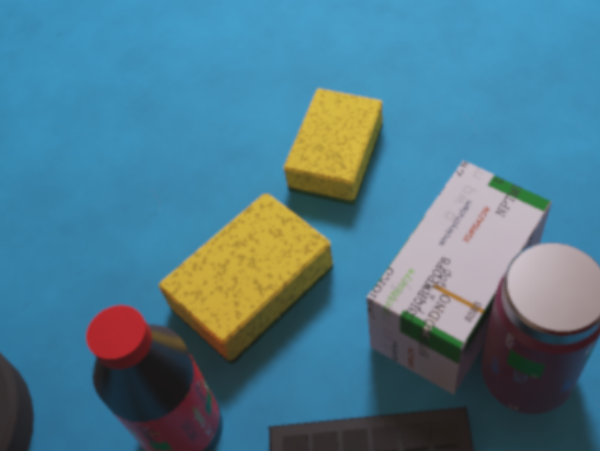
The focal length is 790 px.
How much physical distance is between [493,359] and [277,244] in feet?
0.567

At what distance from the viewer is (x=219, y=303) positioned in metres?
0.540

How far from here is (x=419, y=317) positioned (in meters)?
0.476

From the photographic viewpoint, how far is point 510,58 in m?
0.686

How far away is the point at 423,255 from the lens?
1.640 feet

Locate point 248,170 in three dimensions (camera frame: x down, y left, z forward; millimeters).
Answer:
(-45, 42, 647)

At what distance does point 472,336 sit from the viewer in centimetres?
47.7

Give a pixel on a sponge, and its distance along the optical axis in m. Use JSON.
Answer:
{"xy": [248, 277], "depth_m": 0.548}

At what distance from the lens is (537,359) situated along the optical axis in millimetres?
435

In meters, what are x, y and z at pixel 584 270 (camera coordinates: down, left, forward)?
(0.025, -0.159, 0.428)

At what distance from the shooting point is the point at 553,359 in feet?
1.413

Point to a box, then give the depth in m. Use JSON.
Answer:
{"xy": [452, 274], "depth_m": 0.490}

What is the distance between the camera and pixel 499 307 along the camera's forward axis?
1.450ft
